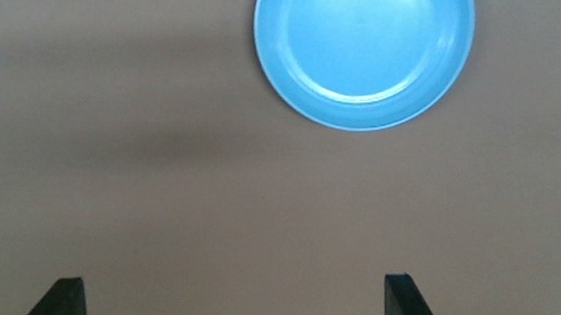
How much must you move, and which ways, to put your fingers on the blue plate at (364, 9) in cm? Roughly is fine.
10 centimeters right, then 11 centimeters up, then 32 centimeters forward
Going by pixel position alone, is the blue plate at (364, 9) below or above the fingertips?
above
